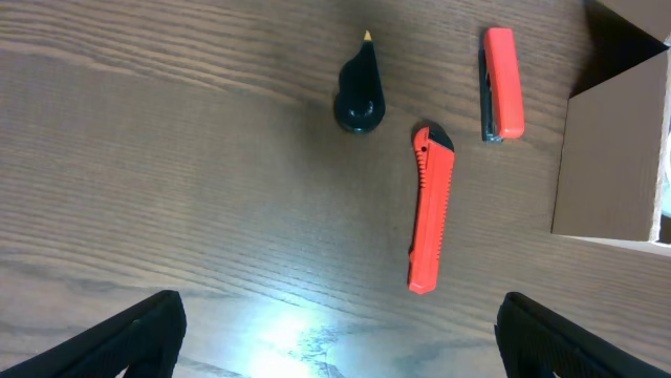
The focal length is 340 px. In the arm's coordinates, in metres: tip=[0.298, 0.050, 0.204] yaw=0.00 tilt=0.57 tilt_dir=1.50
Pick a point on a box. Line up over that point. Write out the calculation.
Box: at (619, 116)
Where the gripper would land: (325, 252)
Offset right in the picture: about 0.227 m
Offset up in the picture: about 0.110 m
Picture right, in the arm's axes = (cos(yaw), sin(yaw)) = (cos(0.00), sin(0.00)) = (1.000, 0.000)
Picture up, in the arm's axes = (-sin(yaw), cos(yaw)) = (0.000, 1.000)
Move = offset right * picture right + offset up * picture up = 0.227 * (1.000, 0.000) + 0.110 * (0.000, 1.000) = (0.227, 0.110) m
New position = tip + move = (0.298, 0.050) + (0.227, 0.110) = (0.525, 0.160) m
Distance to move = sqrt(0.227^2 + 0.110^2) = 0.252 m
Lined up before moving (within 0.02 m)? 0.252 >= 0.02, so no
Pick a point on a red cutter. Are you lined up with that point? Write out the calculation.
Red cutter: at (432, 143)
Where the gripper would land: (325, 252)
Offset right in the picture: about 0.095 m
Offset up in the picture: about 0.098 m
Picture right, in the arm's axes = (cos(yaw), sin(yaw)) = (cos(0.00), sin(0.00)) = (1.000, 0.000)
Picture up, in the arm's axes = (-sin(yaw), cos(yaw)) = (0.000, 1.000)
Move = offset right * picture right + offset up * picture up = 0.095 * (1.000, 0.000) + 0.098 * (0.000, 1.000) = (0.095, 0.098) m
New position = tip + move = (0.298, 0.050) + (0.095, 0.098) = (0.393, 0.148) m
Distance to move = sqrt(0.095^2 + 0.098^2) = 0.136 m
Lined up (within 0.02 m)? 0.136 >= 0.02, so no
